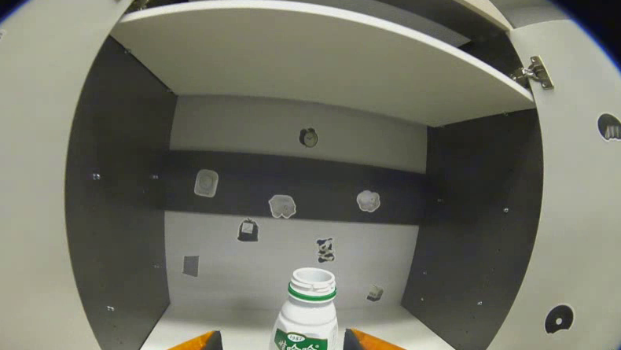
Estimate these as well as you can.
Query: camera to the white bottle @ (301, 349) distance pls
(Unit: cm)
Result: About 14.9 cm
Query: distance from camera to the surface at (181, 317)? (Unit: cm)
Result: About 32.1 cm
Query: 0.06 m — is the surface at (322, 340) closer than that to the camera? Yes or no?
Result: No
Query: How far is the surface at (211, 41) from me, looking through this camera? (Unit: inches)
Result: About 9.0 in
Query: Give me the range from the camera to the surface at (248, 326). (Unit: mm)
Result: About 335 mm
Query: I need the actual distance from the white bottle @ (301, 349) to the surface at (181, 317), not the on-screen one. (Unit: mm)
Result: About 302 mm
